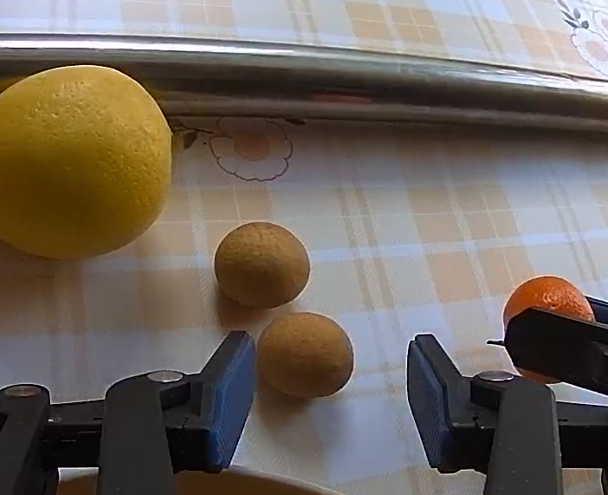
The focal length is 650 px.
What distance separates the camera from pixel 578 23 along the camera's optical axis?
361 millimetres

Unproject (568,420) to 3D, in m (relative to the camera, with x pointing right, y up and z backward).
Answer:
(0.041, -0.028, -0.094)

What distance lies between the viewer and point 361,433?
0.665 ft

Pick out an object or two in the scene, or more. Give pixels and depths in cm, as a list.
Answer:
- metal pole (341, 81): 23.4 cm
- lemon (67, 160): 15.9 cm

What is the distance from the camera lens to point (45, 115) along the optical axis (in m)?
0.157

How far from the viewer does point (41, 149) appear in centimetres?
15.6

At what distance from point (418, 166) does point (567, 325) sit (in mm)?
111

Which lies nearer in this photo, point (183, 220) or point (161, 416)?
point (161, 416)

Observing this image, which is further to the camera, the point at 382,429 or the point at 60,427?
the point at 382,429

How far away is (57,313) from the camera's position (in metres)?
0.187

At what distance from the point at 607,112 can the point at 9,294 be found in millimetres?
274

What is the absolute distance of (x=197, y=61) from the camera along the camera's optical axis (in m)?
0.211

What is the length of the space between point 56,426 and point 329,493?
0.296 ft

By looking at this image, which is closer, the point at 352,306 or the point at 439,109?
the point at 352,306

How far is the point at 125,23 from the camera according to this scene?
245 millimetres

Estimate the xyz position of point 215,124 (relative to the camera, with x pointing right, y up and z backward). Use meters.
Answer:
(-0.033, 0.045, -0.237)

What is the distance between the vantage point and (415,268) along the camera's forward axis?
238 mm

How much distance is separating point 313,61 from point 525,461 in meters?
0.180
